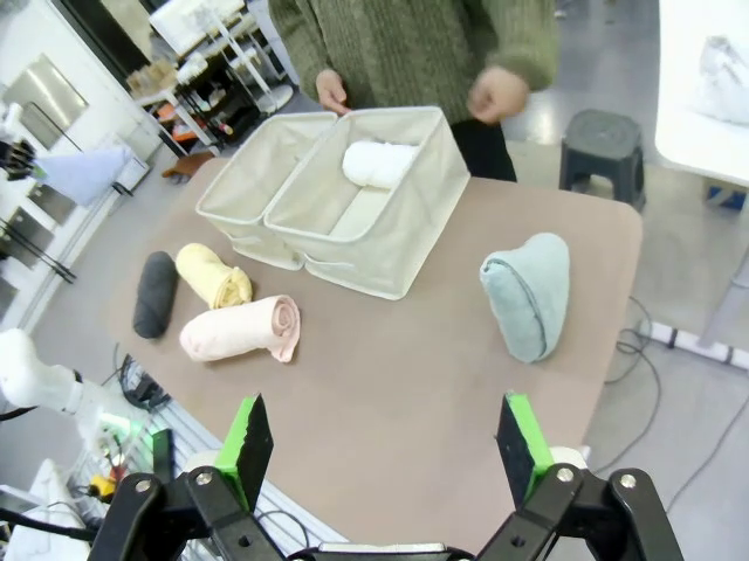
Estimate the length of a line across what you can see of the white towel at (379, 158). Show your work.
Physical size: about 8.1 cm
Edges: (376, 187), (381, 142)
Apparent size = sqrt((381 - 376)^2 + (187 - 142)^2) = 45 px
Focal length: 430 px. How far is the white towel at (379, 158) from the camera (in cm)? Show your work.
Distance from the camera = focal length * physical size / apparent size = 430 * 8.1 / 45 = 77.4 cm
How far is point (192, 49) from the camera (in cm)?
274.5
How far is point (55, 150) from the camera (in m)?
3.11
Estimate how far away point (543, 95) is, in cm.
206.7
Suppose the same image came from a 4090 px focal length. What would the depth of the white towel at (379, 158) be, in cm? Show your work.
Distance from the camera = focal length * physical size / apparent size = 4090 * 8.1 / 45 = 736.2 cm
